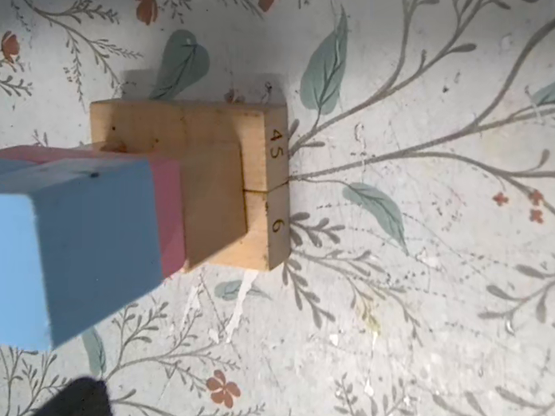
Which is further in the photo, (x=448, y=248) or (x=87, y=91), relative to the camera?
(x=87, y=91)

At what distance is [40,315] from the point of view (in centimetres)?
11.8

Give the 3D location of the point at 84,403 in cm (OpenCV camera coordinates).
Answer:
(-2.9, 2.8, 9.9)

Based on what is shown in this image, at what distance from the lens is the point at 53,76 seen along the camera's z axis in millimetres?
236

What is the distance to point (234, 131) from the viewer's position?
17.6cm

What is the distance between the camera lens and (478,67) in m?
0.143

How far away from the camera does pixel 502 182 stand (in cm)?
14.8

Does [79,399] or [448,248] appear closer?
[79,399]

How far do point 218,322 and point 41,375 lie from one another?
0.356 ft

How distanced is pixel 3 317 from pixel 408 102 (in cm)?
11.0

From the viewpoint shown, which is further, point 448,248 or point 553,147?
point 448,248

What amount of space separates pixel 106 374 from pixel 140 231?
0.458 ft

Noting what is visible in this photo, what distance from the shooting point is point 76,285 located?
124 mm

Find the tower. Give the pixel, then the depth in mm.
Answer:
(167, 198), 148 mm

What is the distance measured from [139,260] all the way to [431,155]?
84 mm

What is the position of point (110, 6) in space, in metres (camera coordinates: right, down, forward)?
(-0.063, -0.074, 0.211)

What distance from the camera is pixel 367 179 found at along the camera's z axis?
17.2cm

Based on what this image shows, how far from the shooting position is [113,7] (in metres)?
0.210
